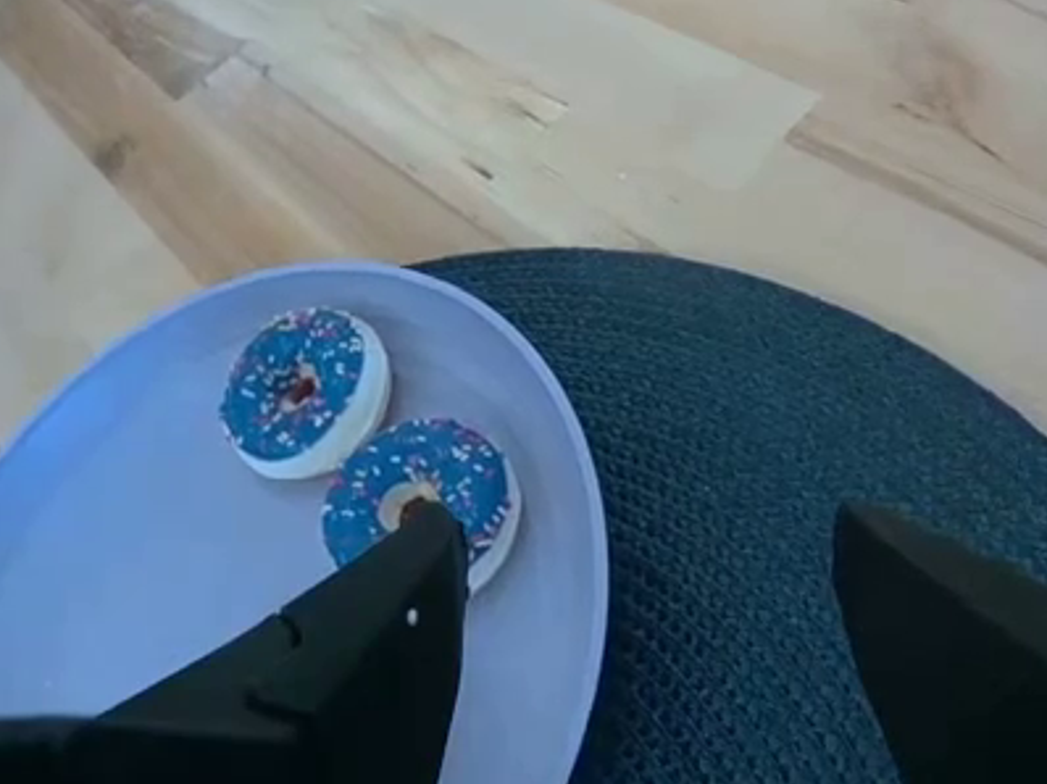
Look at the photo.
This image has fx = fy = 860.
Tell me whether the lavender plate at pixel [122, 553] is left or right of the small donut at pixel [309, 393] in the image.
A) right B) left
B) left
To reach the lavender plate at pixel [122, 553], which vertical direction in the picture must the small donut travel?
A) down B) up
A) down
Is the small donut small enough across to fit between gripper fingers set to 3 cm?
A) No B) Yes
A) No
